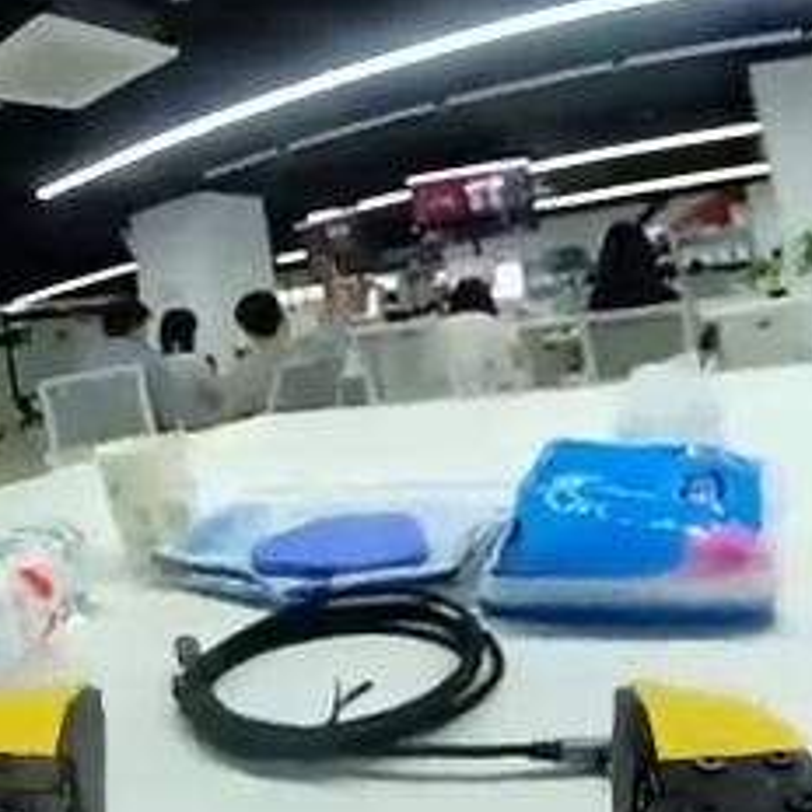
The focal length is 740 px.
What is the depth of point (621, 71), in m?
4.72
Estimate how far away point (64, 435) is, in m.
2.82
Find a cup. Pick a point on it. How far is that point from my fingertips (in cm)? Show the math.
Where the fingertips would meet: pixel (404, 666), depth ≈ 12.8 cm
Cup: pixel (148, 474), depth ≈ 49.8 cm
Ahead = object depth - fingertip depth = 49.8 - 12.8 = 37.0 cm
Right of the fingertips ≈ -14.5 cm
Down from the fingertips ≈ 2.1 cm
Total distance = √(ahead² + right² + down²) = √(37.0² + (-14.5)² + 2.1²) = 39.8 cm
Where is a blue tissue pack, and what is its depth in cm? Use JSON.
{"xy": [631, 530], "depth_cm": 29.5}
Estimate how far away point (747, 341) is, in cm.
267.6
